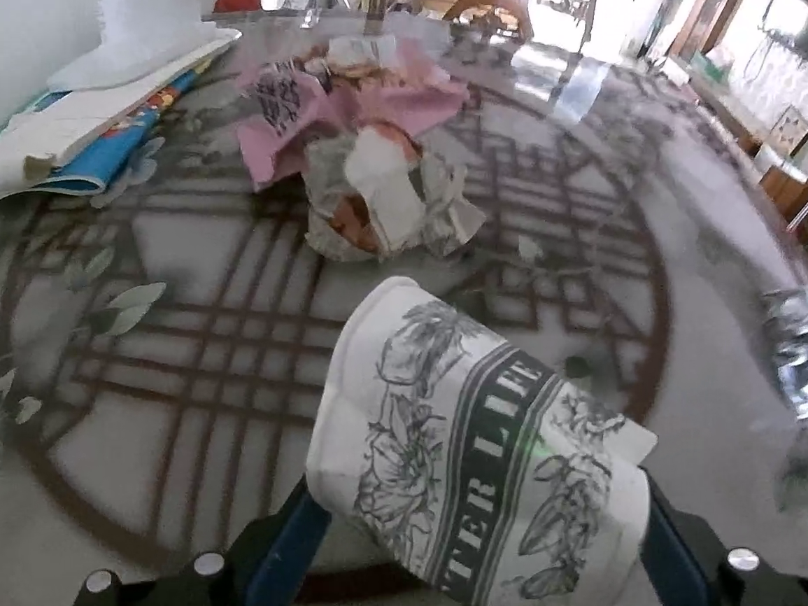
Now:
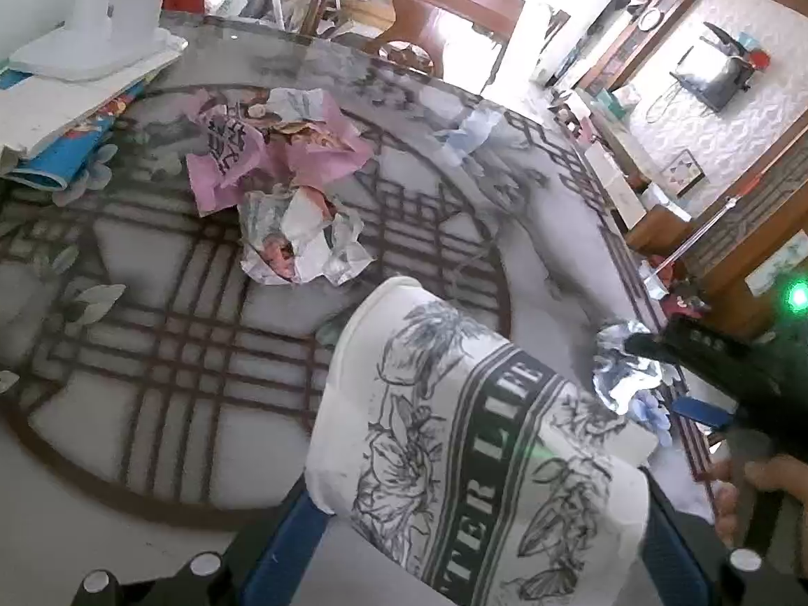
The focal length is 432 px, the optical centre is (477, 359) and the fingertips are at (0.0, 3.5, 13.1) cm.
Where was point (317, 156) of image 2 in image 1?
[397, 102]
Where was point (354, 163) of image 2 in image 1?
[446, 109]
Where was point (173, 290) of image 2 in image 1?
[224, 282]
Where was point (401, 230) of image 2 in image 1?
[518, 187]
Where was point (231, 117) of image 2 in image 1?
[281, 73]
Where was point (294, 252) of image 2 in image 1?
[369, 209]
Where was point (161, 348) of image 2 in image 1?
[207, 355]
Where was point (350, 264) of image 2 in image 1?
[456, 228]
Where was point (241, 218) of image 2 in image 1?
[307, 186]
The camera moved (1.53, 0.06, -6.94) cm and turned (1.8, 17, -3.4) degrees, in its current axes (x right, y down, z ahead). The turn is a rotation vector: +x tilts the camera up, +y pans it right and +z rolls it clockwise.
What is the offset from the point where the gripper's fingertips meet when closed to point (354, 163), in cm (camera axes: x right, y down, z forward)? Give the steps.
Same point in image 1: (446, 109)
Lens distortion: too large to triangulate
Depth ~ 27.7 cm
Right of the camera ~ -8.8 cm
Down from the camera ~ -14.0 cm
Offset = (right, down, depth) - fingertips = (-8.8, -14.0, 27.7) - (0.0, 3.5, 13.1) = (-8.8, -17.5, 14.6) cm
Between the fingers? no
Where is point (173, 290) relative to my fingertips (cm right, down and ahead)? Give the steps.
Same point in image 1: (224, 282)
Lens distortion: too large to triangulate
Depth ~ 20.2 cm
Right of the camera ~ -17.6 cm
Down from the camera ~ -4.0 cm
Offset = (right, down, depth) - fingertips = (-17.6, -4.0, 20.2) - (0.0, 3.5, 13.1) = (-17.6, -7.5, 7.1) cm
Between the fingers? no
